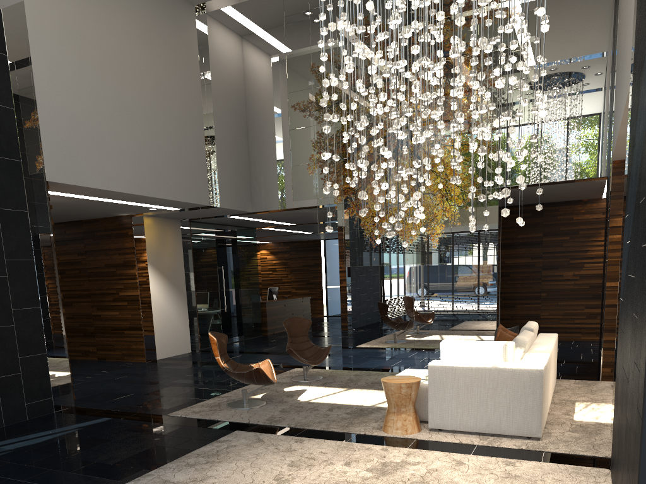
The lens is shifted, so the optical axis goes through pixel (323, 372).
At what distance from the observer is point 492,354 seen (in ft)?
16.8

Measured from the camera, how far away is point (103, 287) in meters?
10.7

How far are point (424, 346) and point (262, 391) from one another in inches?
135

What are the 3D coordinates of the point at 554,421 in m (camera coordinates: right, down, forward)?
(2.33, 0.49, 5.47)

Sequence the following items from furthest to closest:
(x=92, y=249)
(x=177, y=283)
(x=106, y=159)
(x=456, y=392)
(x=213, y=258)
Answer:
(x=213, y=258) > (x=177, y=283) > (x=92, y=249) > (x=106, y=159) > (x=456, y=392)

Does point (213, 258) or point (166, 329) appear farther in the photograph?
point (213, 258)

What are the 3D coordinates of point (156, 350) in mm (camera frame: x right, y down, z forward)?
(-3384, -443, 11031)

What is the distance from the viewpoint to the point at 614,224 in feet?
22.4

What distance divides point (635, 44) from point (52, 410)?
6794 millimetres

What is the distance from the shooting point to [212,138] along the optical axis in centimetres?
937

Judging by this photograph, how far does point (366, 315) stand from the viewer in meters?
9.96

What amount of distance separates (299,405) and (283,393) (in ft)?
2.48

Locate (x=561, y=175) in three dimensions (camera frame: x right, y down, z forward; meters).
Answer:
(3.61, -2.98, 8.21)

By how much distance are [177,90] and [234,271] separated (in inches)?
200

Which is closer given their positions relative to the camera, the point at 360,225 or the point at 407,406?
the point at 407,406

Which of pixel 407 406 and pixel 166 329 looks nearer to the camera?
pixel 407 406

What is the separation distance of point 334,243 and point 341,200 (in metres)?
11.1

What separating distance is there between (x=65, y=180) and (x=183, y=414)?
3.32 m

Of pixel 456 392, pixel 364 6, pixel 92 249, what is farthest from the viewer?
pixel 92 249

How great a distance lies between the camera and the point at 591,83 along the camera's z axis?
785 centimetres

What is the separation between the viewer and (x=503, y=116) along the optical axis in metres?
2.62

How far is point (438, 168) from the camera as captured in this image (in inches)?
126

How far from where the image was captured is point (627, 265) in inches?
133
